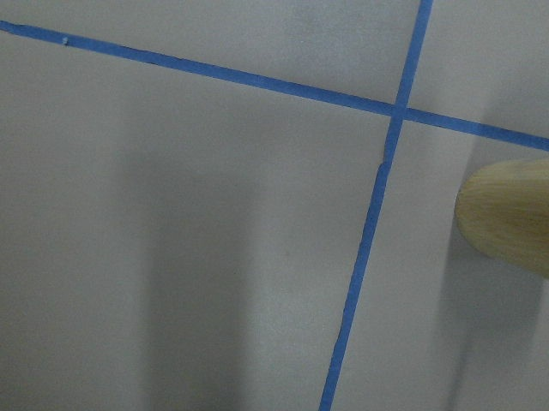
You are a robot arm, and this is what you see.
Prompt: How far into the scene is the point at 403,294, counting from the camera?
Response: around 345mm

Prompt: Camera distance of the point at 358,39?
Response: around 329mm

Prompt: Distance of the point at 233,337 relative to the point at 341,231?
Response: around 134mm

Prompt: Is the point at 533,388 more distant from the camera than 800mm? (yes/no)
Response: no

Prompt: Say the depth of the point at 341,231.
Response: around 342mm

